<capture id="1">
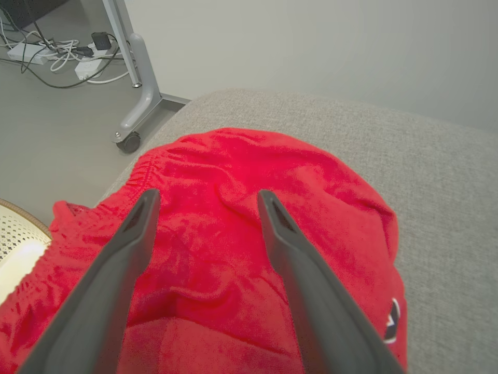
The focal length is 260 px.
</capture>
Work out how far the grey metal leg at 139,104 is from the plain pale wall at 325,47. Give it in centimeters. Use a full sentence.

Taking depth into account, the grey metal leg at 139,104 and the plain pale wall at 325,47 are 53.5 centimetres apart.

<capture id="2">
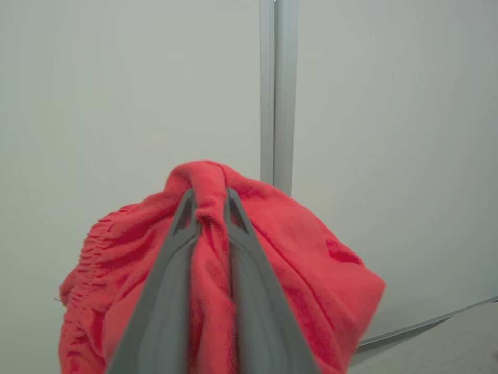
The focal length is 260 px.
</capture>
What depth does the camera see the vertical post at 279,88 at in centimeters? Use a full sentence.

The vertical post at 279,88 appears at a camera distance of 47.0 centimetres.

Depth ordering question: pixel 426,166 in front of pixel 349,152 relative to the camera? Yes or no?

no

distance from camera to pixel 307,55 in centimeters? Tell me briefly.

Measured from the camera, pixel 307,55 is 46.5 centimetres away.

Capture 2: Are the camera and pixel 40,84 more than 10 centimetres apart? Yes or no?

yes

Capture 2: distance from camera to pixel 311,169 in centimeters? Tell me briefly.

Pixel 311,169 has a depth from the camera of 53.9 centimetres.

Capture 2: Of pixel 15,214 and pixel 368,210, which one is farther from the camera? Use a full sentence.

Comparing how far pixel 368,210 and pixel 15,214 are from the camera, the farther is pixel 368,210.

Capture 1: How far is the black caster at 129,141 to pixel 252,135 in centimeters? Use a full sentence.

The black caster at 129,141 and pixel 252,135 sit about 64.8 centimetres from each other.

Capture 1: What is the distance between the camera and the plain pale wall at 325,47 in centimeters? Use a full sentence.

The z-distance from the camera to the plain pale wall at 325,47 is 47.7 centimetres.

